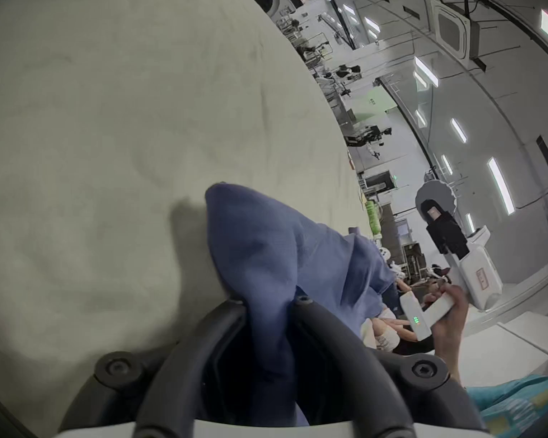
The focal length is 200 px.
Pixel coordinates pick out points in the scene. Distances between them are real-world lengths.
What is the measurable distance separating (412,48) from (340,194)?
836.5cm

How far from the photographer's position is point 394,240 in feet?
10.15

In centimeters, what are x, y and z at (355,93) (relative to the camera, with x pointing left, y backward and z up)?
(-300.5, -607.9, 452.6)

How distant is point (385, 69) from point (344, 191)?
26.201 ft

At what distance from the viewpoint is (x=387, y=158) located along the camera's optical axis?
448.5 centimetres

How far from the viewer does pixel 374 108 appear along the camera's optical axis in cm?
455.6

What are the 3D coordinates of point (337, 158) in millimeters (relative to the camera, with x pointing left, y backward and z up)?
(-190, -573, 180)

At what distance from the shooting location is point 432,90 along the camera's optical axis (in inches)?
224.87

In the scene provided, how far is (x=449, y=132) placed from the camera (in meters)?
5.63

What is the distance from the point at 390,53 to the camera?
181.63 inches

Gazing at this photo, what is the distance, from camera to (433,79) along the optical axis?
3.25m

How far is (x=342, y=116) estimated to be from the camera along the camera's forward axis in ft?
17.72

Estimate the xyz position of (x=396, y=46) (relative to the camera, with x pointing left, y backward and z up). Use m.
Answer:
(-4.201, -4.324, 5.726)

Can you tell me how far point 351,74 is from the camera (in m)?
3.88
